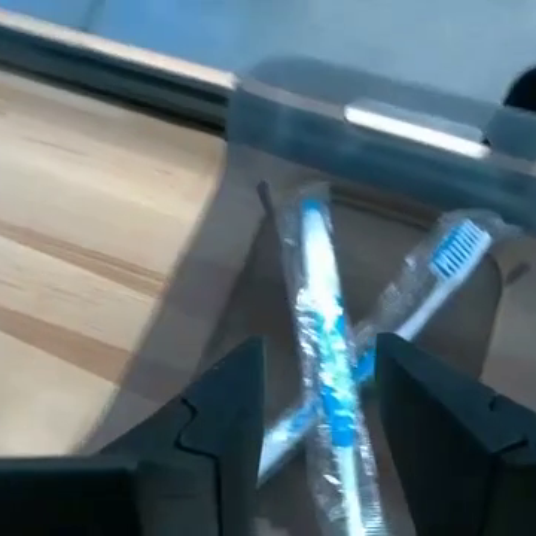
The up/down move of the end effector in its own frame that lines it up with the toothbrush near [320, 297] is 1.0 in down.
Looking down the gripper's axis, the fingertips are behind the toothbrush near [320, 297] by 3.4 in.
